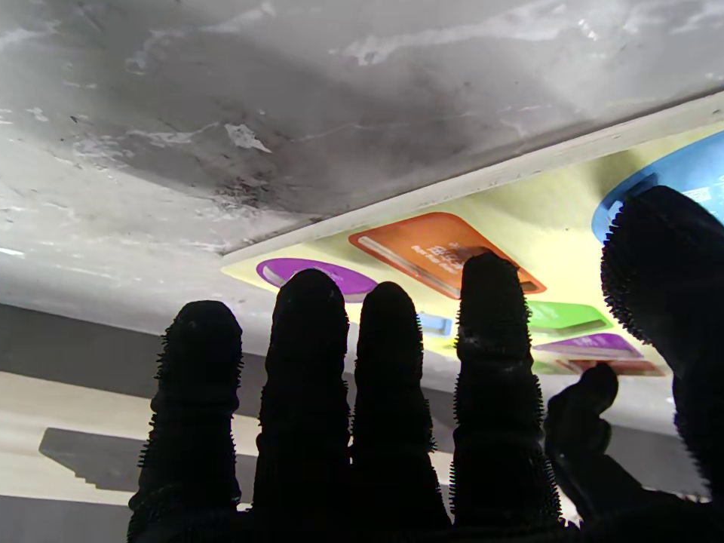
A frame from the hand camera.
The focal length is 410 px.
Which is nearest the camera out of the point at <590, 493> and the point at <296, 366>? point at <296, 366>
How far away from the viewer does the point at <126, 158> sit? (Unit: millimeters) 110
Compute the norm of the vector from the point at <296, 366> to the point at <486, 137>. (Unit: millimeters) 65
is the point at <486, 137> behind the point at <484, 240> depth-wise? no
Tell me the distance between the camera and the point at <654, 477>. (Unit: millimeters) 658
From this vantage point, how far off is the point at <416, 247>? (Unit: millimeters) 116
